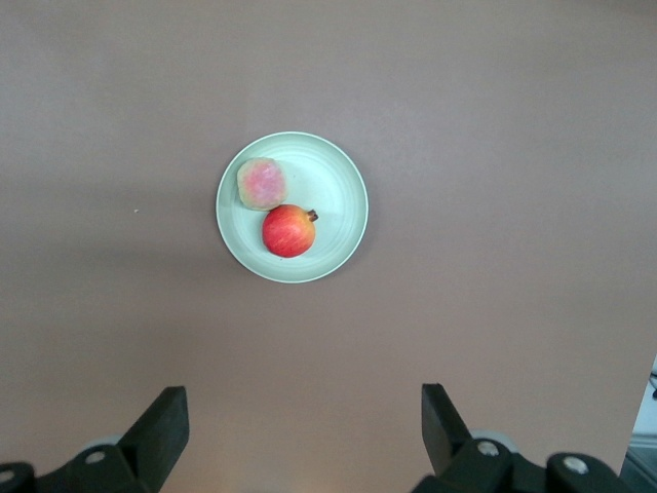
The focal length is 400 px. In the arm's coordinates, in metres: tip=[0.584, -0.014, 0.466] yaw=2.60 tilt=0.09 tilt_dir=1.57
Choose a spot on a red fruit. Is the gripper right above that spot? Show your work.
Red fruit: pixel (288, 228)
Spot straight below the gripper: (307, 235)
Gap right in the image ~ -0.026 m
Gap up in the image ~ 0.011 m
Image right, in the arm's axes = (cos(yaw), sin(yaw)) = (cos(2.60), sin(2.60)) = (-0.857, 0.516)
Image up, in the arm's axes = (-sin(yaw), cos(yaw)) = (-0.516, -0.857)
Move = gap right * image right + gap up * image up = -0.026 * (-0.857, 0.516) + 0.011 * (-0.516, -0.857) = (0.017, -0.023) m
New position = tip + move = (0.584, -0.014) + (0.017, -0.023) = (0.601, -0.037) m
Length of the move = sqrt(0.017**2 + (-0.023)**2) = 0.029 m
Lined up (within 0.02 m)? 0.029 >= 0.02, so no
